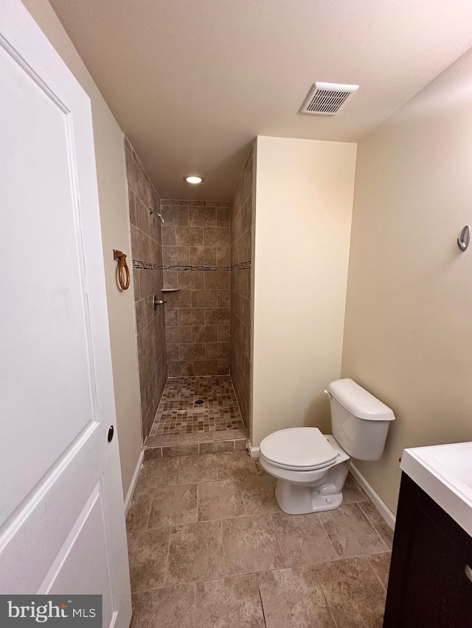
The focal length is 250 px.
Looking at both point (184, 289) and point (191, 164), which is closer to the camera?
point (191, 164)

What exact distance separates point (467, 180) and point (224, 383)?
2894mm

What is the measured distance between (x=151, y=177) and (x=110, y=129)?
1030mm

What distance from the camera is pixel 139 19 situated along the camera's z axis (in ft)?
2.86

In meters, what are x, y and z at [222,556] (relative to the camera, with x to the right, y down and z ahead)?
(-0.07, 1.28, 1.32)

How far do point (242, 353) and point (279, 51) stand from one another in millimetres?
2049

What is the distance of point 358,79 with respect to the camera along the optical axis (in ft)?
3.75

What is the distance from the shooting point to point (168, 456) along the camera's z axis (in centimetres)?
205

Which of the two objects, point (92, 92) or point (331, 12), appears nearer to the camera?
point (331, 12)

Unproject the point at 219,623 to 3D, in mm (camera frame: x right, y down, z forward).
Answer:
(-71, 1317, 1064)

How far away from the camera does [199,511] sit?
5.18 feet

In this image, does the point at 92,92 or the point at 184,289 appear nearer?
the point at 92,92

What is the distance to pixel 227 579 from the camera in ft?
4.00

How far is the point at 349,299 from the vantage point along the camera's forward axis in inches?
73.4

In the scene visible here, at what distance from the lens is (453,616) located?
679mm

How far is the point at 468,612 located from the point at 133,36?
2068 mm

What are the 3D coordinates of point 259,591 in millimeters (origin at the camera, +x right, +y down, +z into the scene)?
(109, 1304, 1175)

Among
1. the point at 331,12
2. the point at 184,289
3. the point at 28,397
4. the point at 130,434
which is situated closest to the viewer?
the point at 28,397

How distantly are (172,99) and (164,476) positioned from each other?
7.82ft

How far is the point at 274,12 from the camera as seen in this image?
85 cm

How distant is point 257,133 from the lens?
1616 millimetres

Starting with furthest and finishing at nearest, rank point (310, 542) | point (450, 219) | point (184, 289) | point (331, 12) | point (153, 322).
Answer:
point (184, 289), point (153, 322), point (310, 542), point (450, 219), point (331, 12)

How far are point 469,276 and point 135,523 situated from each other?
7.09 feet
